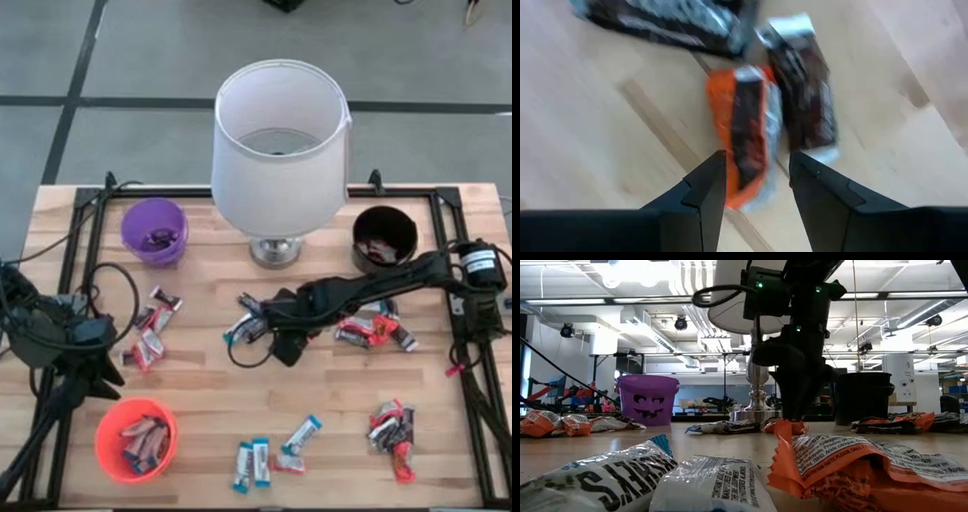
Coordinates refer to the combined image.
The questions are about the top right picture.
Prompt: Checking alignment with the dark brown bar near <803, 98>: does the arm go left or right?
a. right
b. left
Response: a

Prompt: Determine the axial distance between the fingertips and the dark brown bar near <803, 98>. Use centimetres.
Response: 1.3 centimetres

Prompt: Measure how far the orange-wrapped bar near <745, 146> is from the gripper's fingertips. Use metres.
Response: 0.013 metres

